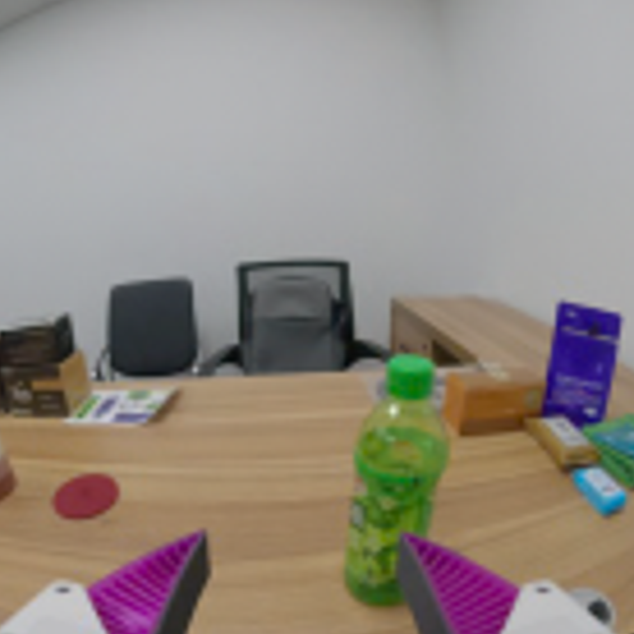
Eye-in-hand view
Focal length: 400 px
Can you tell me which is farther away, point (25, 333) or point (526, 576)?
Point (25, 333)
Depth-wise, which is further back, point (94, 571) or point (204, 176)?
Point (204, 176)
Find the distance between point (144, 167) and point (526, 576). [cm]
Roughly 189.0 cm
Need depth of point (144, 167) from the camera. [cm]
Roughly 161.1 cm
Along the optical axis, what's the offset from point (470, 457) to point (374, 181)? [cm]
Roughly 128.7 cm
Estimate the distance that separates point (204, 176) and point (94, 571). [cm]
Roughly 166.1 cm
